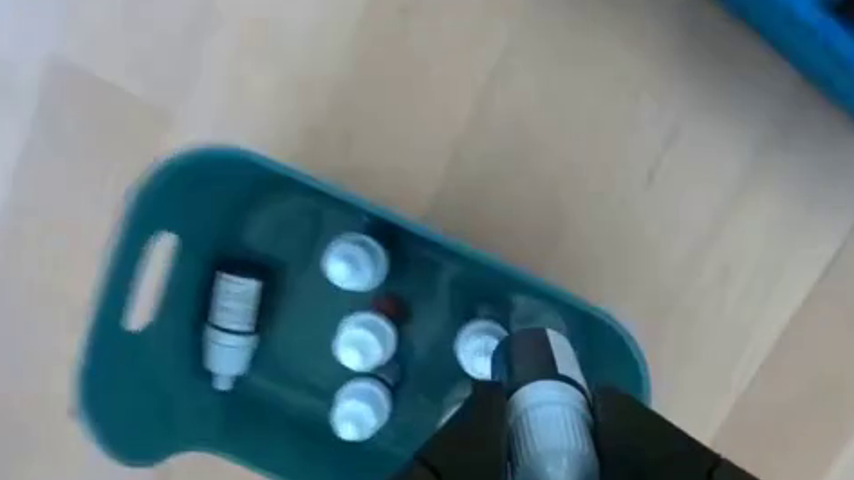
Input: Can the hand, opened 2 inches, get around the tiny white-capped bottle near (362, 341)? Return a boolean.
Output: True
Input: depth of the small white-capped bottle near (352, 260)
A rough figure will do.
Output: In camera coordinates, the small white-capped bottle near (352, 260) has a depth of 7 inches.
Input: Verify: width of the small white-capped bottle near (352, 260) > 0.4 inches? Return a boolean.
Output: True
